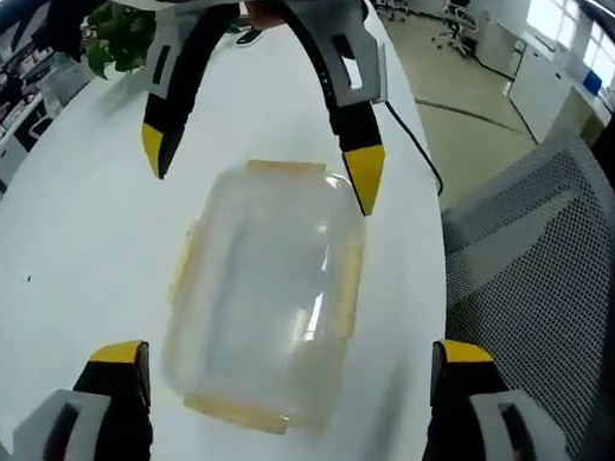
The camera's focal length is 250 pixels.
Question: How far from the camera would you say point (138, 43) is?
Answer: About 338 millimetres from the camera.

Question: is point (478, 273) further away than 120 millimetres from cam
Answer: yes

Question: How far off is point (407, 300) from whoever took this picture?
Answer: That's 206 millimetres.

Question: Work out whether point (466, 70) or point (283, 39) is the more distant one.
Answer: Point (466, 70).

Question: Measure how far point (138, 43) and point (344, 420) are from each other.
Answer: Roughly 716 millimetres in a straight line.

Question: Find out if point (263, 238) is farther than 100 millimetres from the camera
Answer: yes

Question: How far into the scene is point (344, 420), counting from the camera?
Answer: Its depth is about 158 millimetres.

